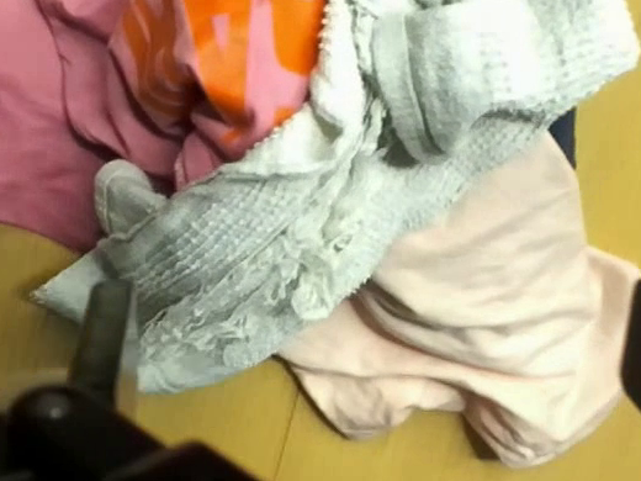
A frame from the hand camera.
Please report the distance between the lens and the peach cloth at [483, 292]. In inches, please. That's 18.5 in.
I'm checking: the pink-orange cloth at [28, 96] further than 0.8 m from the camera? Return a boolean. false
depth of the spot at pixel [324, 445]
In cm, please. Close to 56.7 cm.
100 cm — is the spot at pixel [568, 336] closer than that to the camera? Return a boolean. true
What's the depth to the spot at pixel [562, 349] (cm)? The depth is 52.2 cm.
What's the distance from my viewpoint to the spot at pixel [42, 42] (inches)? Depth: 16.8 in.
